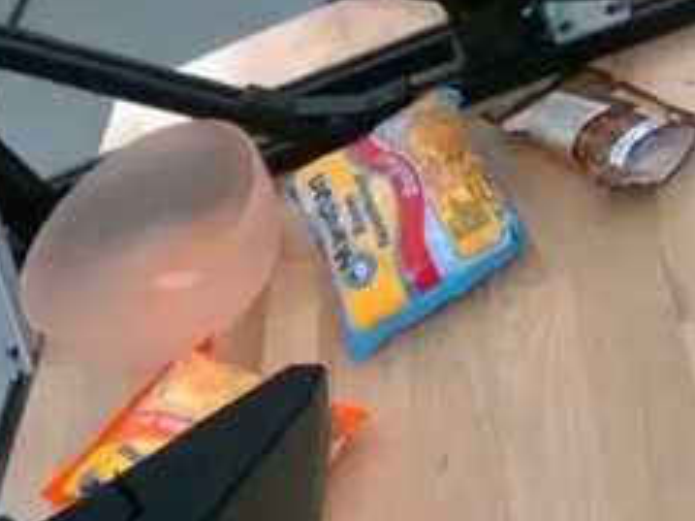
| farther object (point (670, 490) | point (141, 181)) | point (141, 181) |
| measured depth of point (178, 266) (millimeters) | 634 |
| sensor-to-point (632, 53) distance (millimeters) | 568 |
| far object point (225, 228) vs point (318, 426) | point (225, 228) |
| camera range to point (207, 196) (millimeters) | 626 |
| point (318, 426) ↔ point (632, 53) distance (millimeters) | 524 |
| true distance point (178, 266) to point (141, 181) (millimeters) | 64 |
